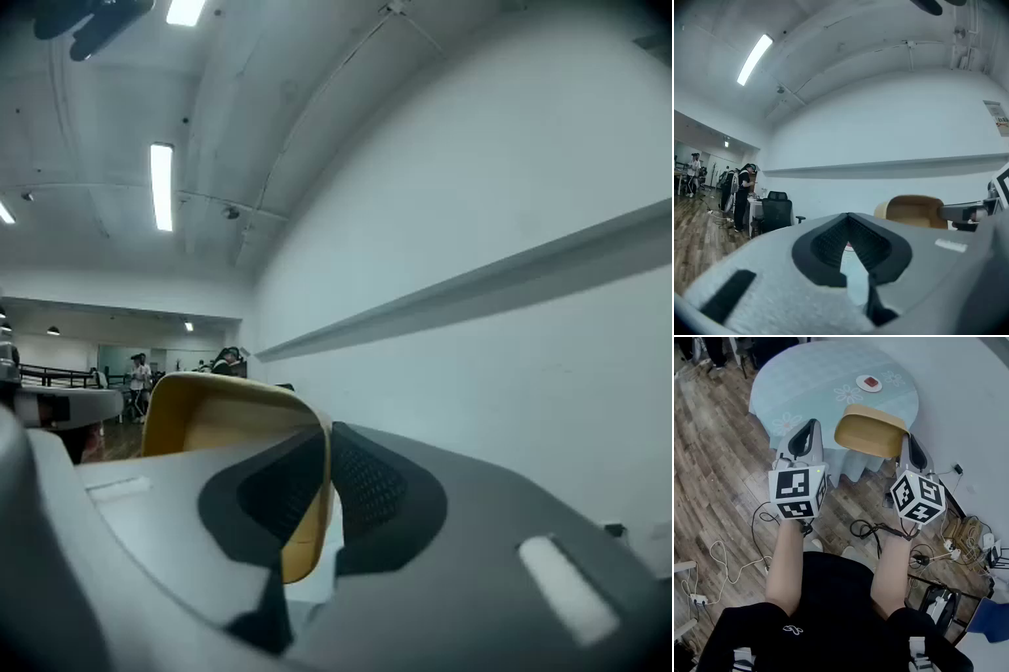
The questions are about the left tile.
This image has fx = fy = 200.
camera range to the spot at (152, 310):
2.57 meters
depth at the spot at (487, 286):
0.74 meters
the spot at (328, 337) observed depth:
1.71 meters
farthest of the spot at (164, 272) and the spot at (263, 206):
the spot at (164, 272)
